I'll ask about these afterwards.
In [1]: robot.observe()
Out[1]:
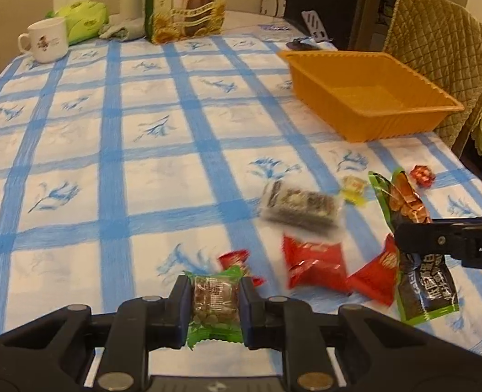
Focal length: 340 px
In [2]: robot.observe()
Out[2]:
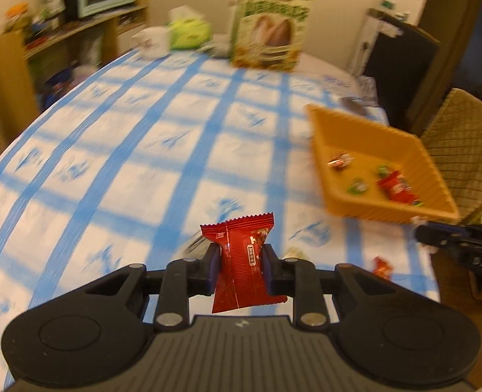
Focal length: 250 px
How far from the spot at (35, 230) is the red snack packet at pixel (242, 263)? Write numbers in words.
twenty-nine centimetres
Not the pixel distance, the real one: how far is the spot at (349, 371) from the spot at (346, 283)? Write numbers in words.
four centimetres
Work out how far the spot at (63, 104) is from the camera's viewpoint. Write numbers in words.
forty-one centimetres
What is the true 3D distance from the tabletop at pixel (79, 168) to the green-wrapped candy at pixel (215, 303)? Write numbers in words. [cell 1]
thirty-one centimetres
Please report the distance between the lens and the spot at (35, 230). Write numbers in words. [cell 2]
twenty-four centimetres
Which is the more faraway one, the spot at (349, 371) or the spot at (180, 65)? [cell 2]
the spot at (180, 65)
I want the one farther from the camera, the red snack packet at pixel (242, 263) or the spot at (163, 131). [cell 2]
the spot at (163, 131)
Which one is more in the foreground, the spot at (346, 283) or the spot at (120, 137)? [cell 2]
the spot at (346, 283)
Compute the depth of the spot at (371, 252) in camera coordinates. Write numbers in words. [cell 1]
thirty-two centimetres
